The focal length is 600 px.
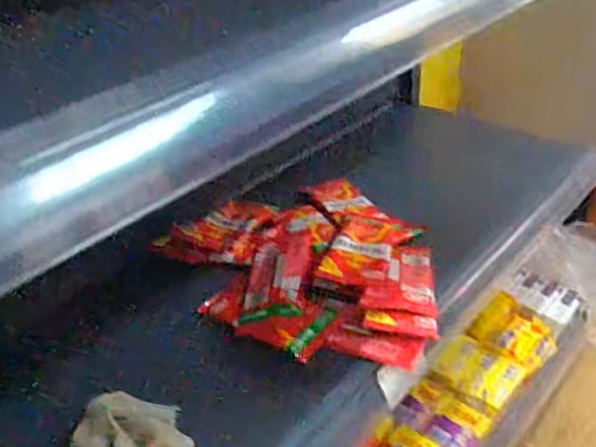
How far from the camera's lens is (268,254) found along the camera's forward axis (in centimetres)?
73.4

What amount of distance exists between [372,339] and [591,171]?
99.5cm

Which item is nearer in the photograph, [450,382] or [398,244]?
[398,244]

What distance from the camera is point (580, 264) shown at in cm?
123.8

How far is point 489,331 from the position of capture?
100.6 cm

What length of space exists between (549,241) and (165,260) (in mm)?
817

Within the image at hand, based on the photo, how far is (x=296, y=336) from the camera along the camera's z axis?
0.63 m

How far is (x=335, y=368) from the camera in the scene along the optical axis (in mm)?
604

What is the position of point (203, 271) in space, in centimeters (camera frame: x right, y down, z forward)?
(-11.4, 5.8, 73.1)

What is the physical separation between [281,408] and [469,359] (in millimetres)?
493

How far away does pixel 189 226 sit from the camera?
0.79 m

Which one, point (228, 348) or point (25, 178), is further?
point (228, 348)

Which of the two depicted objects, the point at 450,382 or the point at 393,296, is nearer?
the point at 393,296

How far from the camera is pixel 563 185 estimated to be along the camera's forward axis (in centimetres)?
138.2

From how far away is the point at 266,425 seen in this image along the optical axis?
57.0cm

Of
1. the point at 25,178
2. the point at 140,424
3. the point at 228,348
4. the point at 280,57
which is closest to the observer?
the point at 25,178

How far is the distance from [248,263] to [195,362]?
0.16 metres

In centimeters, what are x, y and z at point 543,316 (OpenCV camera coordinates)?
(42.1, 15.9, 102.0)

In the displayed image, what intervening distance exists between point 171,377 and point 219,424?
0.234ft

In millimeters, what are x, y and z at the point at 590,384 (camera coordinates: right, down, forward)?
(574, 316, 1165)

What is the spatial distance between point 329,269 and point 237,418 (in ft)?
0.63

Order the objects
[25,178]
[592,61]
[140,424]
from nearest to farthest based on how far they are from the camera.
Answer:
[25,178] → [140,424] → [592,61]

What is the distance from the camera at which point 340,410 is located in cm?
58.2
